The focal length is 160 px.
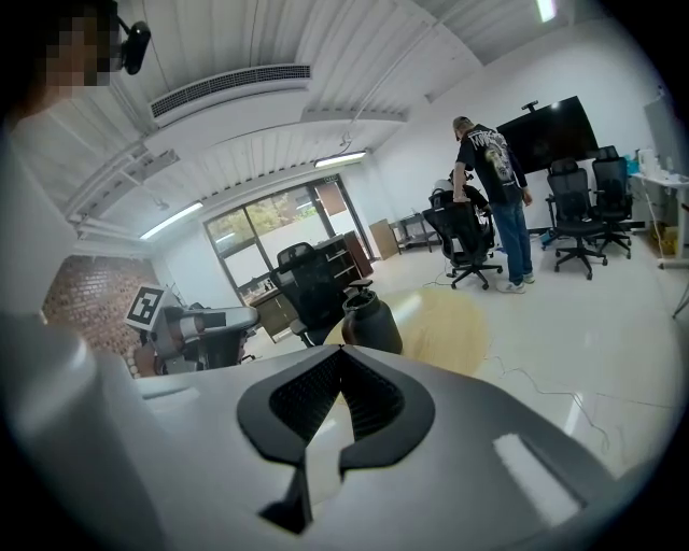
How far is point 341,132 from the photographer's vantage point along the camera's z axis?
2.602 metres

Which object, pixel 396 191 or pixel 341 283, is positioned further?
pixel 396 191

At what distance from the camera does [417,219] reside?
325.7 cm

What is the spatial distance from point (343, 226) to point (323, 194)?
1000 millimetres

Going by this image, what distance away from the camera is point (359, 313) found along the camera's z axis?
386 millimetres

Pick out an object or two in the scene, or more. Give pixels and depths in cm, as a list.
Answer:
- teapot [370,322]: 38.5 cm

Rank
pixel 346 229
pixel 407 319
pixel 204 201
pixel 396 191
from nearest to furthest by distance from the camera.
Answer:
pixel 407 319 < pixel 204 201 < pixel 396 191 < pixel 346 229

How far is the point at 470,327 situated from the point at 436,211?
1334 mm

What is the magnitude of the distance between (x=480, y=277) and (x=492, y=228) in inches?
21.28

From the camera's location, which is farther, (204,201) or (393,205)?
(393,205)

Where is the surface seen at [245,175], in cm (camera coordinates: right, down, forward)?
(-196.6, -186.2, 263.1)

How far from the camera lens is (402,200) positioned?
144.70 inches

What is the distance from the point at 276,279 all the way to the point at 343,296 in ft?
1.934

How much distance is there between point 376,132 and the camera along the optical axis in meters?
2.920

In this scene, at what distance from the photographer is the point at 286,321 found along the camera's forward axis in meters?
2.453

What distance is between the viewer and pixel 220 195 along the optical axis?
2.650 metres

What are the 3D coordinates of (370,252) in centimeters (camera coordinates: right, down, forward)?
(67.3, -52.4, 448.6)

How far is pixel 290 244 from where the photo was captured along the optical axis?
3.685m
